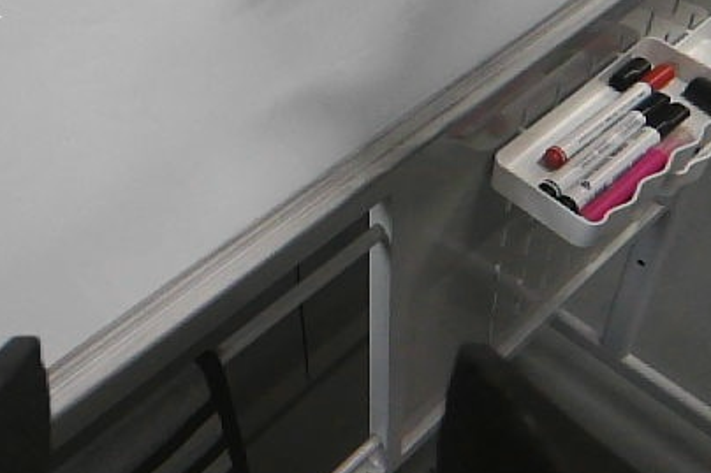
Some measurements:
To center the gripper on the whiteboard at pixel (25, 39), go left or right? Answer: Left
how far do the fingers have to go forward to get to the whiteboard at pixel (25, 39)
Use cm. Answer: 23.7 cm
